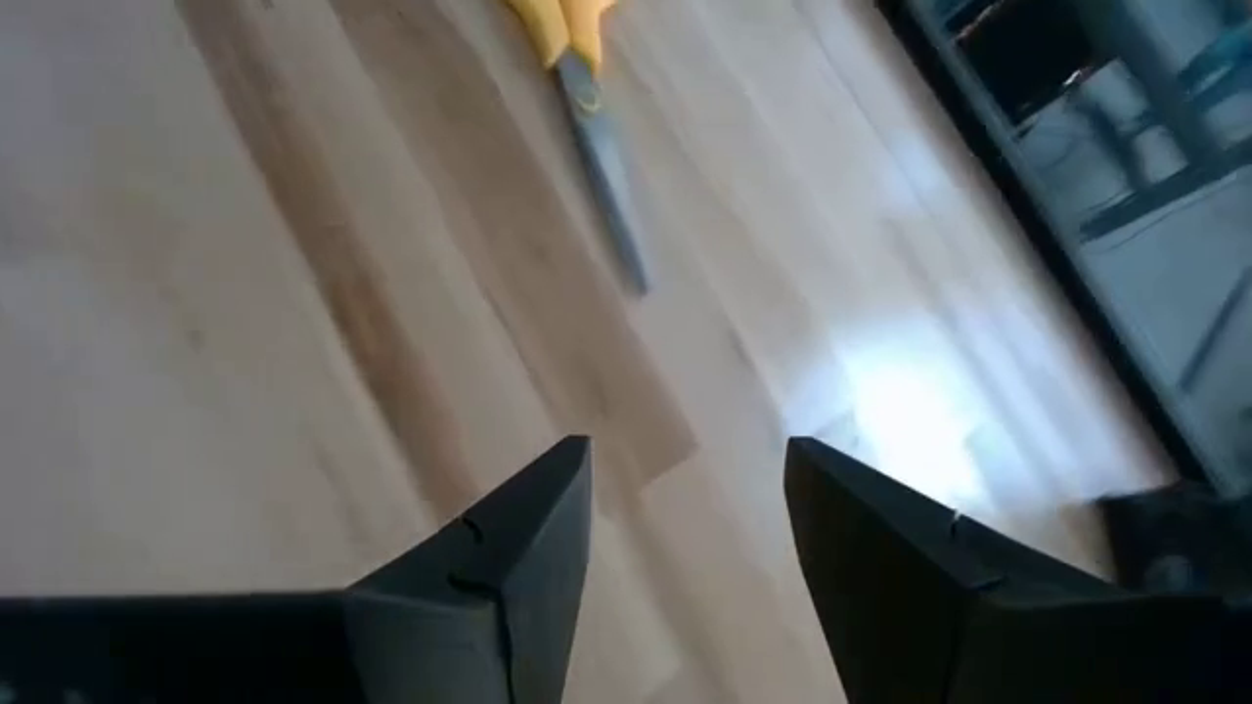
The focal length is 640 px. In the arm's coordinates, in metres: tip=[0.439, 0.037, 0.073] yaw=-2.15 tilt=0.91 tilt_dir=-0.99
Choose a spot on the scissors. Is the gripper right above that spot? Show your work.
Scissors: pixel (576, 65)
Going straight down, the gripper lands at: (537, 539)
Offset right in the image ~ 0.000 m
Offset up in the image ~ 0.183 m
Image right, in the arm's axes = (cos(yaw), sin(yaw)) = (cos(-2.15), sin(-2.15)) = (-0.547, -0.837)
Image up, in the arm's axes = (-sin(yaw), cos(yaw)) = (0.837, -0.547)
Move = offset right * image right + offset up * image up = 0.000 * (-0.547, -0.837) + 0.183 * (0.837, -0.547) = (0.153, -0.100) m
Goal = tip + move = (0.439, 0.037) + (0.153, -0.100) = (0.592, -0.063) m
Length of the move = sqrt(0.153**2 + (-0.100)**2) = 0.183 m
Lined up (within 0.02 m)? 0.183 >= 0.02, so no
